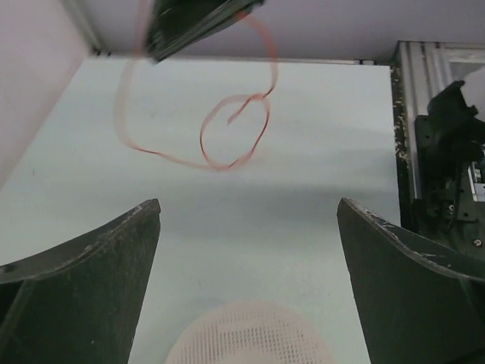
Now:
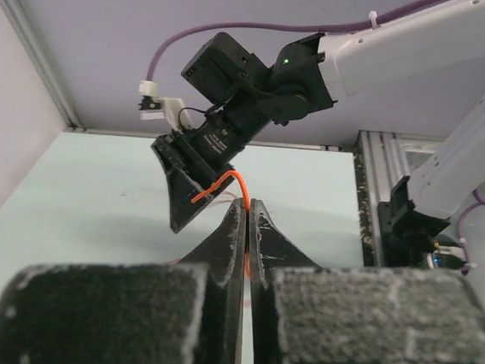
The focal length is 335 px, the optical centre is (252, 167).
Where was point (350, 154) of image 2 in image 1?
[387, 67]
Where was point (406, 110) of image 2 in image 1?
[453, 13]
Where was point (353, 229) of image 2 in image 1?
[387, 145]
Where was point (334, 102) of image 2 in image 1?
moved
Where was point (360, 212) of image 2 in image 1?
[396, 127]
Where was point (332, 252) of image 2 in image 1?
[364, 167]
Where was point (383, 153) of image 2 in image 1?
[424, 65]
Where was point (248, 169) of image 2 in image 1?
[276, 87]
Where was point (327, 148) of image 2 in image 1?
[361, 62]
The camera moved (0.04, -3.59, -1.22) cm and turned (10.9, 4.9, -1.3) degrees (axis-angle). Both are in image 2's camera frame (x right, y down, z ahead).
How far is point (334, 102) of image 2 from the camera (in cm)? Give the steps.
Same point in image 1: it moved, so can't triangulate
Depth by eye ~ 34.2 cm
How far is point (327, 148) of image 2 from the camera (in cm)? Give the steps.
Same point in image 1: (361, 62)
Lens distortion: small
Corrected for the turn = (361, 62) rotated by (-10.9, -4.9, 1.3) degrees = (328, 132)
Parallax in y = 132 - 148 = -16 px
Pixels from centre = 132 - 167 = -35 px
Depth = (focal length * move down - pixels from centre * move ahead) / parallax = (335 * (-3.59) - (-35) * (-1.22)) / (-16) = (-1202.65 - 42.7) / (-16) = -1245.35 / (-16) = 77.8 cm
